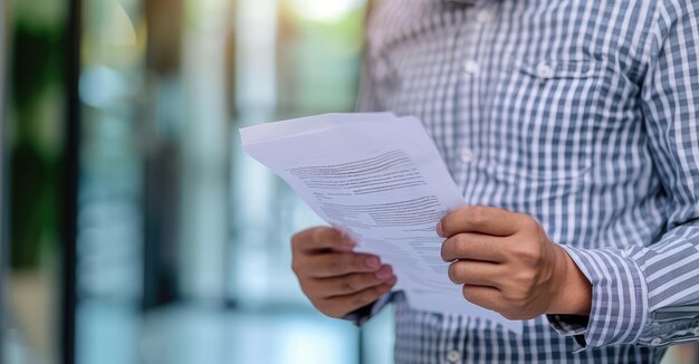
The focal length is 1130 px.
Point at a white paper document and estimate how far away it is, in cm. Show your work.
Location: (374, 193)
Edges: (291, 120), (519, 332)
Span in the image = √((519 − 291)² + (332 − 120)²) = 311 px
Real span ≈ 25.0 cm
Depth = focal length × real span ÷ span in the image = 1130 × 25.0 ÷ 311 = 90.8 cm
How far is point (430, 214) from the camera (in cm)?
91.7
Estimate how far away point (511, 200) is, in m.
1.078
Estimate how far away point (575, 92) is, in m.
1.050
